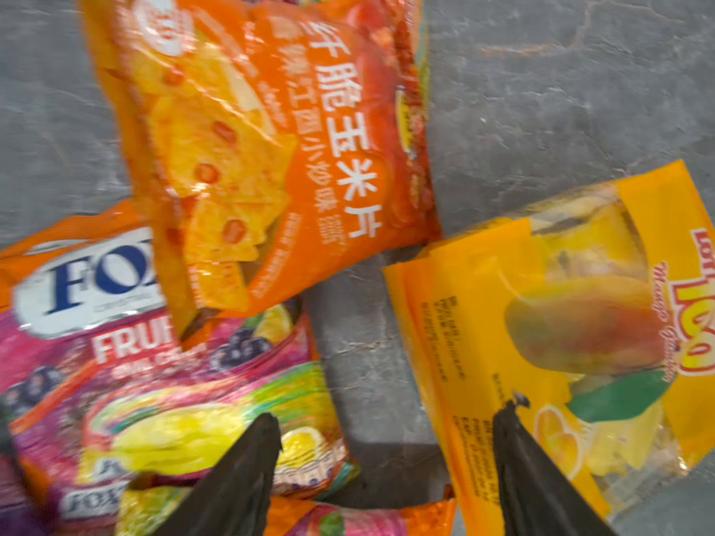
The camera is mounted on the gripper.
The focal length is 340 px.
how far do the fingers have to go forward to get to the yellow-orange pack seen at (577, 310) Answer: About 2 in.
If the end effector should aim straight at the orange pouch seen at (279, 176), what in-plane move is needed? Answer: 2 in left and 2 in up in the gripper's frame.
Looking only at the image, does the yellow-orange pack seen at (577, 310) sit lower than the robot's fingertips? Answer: No.
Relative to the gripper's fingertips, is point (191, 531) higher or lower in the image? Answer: In the image, point (191, 531) appears lower than the gripper's fingertips.
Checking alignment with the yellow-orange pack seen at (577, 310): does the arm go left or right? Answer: Right, as far as I can tell.
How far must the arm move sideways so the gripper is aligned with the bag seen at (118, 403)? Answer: Approximately 4 in left.
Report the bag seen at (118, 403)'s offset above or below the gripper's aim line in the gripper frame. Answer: The gripper's vertical error to the bag seen at (118, 403), expressed in its own frame, is 1 in down.
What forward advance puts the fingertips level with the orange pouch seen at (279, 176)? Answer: 3 in in the pointing direction.
